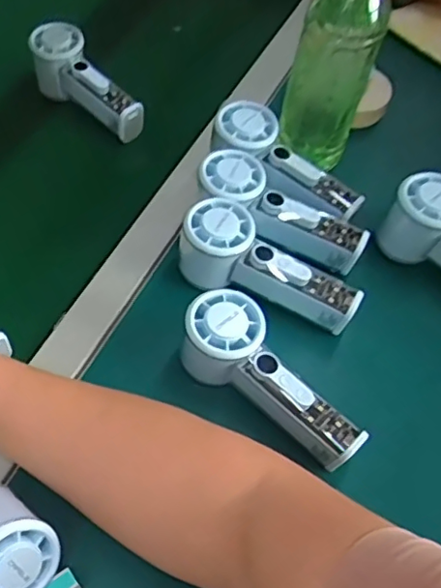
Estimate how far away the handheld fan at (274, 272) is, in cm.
48.0
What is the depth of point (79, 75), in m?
0.594
